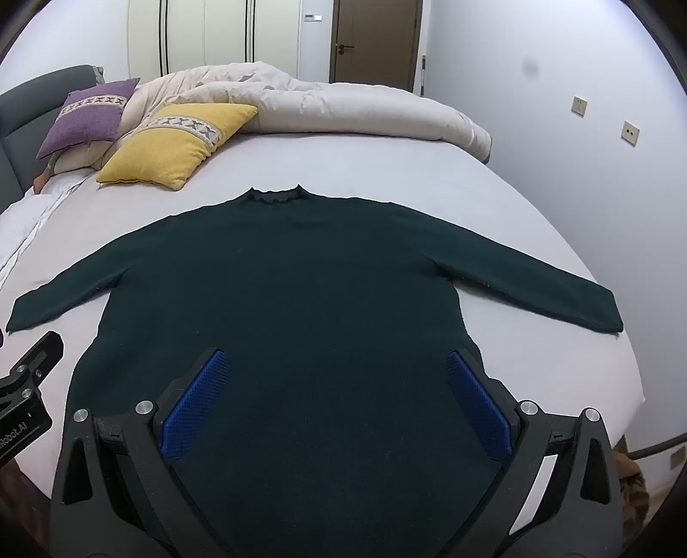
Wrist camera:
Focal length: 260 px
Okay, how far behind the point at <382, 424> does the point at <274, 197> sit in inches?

9.5

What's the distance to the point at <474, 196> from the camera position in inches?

20.8

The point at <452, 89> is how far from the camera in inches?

60.8

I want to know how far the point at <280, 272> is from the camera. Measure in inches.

13.2

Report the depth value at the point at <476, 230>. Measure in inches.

17.5

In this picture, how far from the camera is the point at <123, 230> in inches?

15.8

